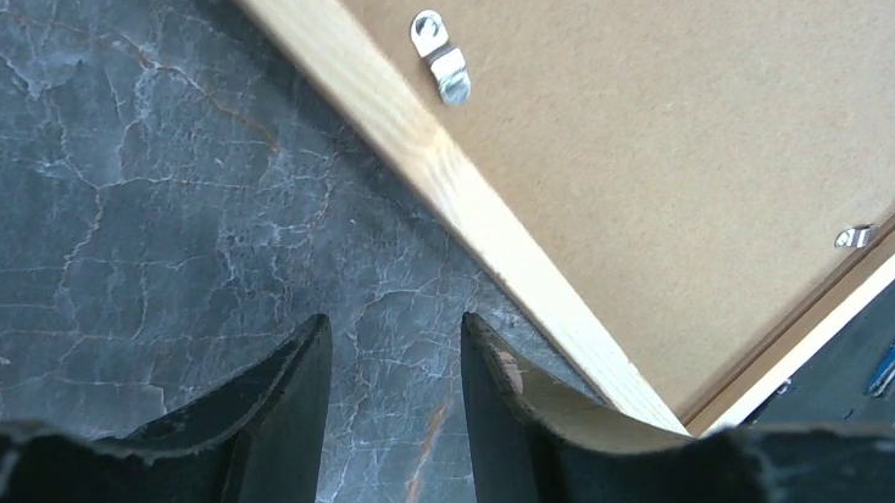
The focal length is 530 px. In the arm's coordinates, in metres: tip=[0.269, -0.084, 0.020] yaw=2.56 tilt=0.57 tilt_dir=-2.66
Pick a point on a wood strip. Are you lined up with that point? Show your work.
Wood strip: at (857, 285)
Where the gripper would land: (379, 302)
Offset right in the image ≈ 0.201 m
Offset up in the image ≈ -0.018 m (measured parallel to the ground, though from here the point appears above the landing spot)
Image right, in the arm's axes = (cos(yaw), sin(yaw)) = (cos(2.56), sin(2.56)) = (-0.836, 0.549)
Image up, in the arm's axes = (-sin(yaw), cos(yaw)) = (-0.549, -0.836)
Move = offset right × image right + offset up × image up = 0.201 × (-0.836, 0.549) + (-0.018) × (-0.549, -0.836) = (-0.158, 0.125) m
Goal = tip + move = (0.269, -0.084) + (-0.158, 0.125) = (0.111, 0.041) m
Distance to move = √((-0.158)² + 0.125²) = 0.201 m
Lined up (within 0.02 m)? 0.201 ≥ 0.02, so no
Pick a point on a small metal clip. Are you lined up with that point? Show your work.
Small metal clip: at (429, 38)
Where the gripper would land: (379, 302)
Offset right in the image ≈ 0.013 m
Offset up in the image ≈ 0.075 m
Image right, in the arm's axes = (cos(yaw), sin(yaw)) = (cos(2.56), sin(2.56)) = (-0.836, 0.549)
Image up, in the arm's axes = (-sin(yaw), cos(yaw)) = (-0.549, -0.836)
Move = offset right × image right + offset up × image up = 0.013 × (-0.836, 0.549) + 0.075 × (-0.549, -0.836) = (-0.052, -0.056) m
Goal = tip + move = (0.269, -0.084) + (-0.052, -0.056) = (0.217, -0.140) m
Distance to move = √((-0.052)² + (-0.056)²) = 0.076 m
Lined up (within 0.02 m)? 0.076 ≥ 0.02, so no
